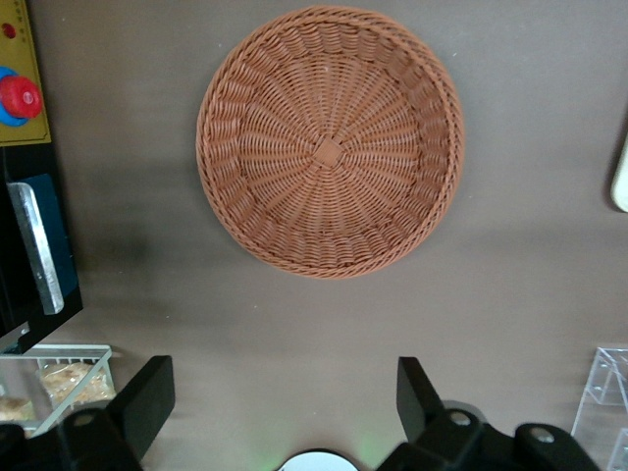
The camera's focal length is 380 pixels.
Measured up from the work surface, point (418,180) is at 2.0 cm.
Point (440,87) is 5.7 cm above the work surface.
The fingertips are 34.3 cm off the work surface.
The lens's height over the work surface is 47.7 cm.
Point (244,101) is 1.8 cm above the work surface.
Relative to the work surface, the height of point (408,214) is 3.1 cm.
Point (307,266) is 4.8 cm above the work surface.
